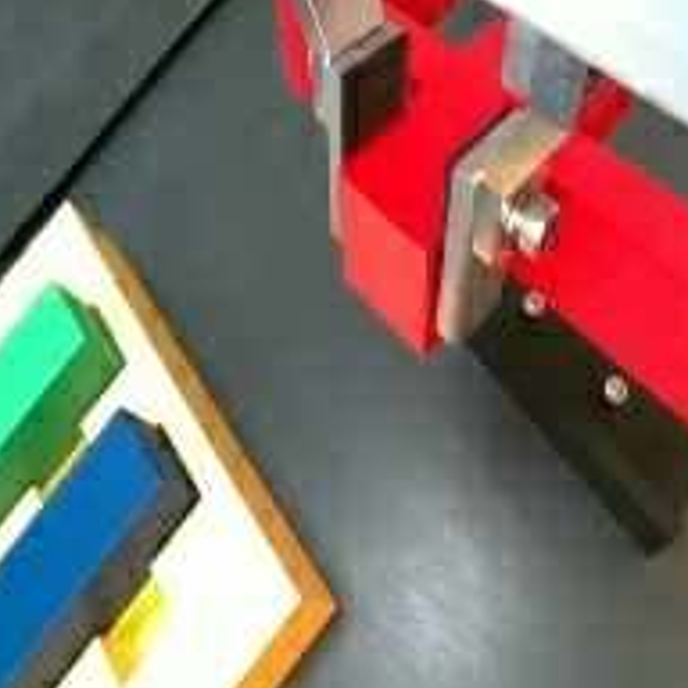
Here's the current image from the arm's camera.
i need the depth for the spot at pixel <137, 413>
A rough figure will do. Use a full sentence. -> The spot at pixel <137, 413> appears at a camera distance of 0.28 m.
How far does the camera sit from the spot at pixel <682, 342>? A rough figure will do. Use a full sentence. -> The camera depth at the spot at pixel <682, 342> is 0.13 m.
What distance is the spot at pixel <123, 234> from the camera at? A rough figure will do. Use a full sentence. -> The spot at pixel <123, 234> lies at roughly 0.39 m from the camera.
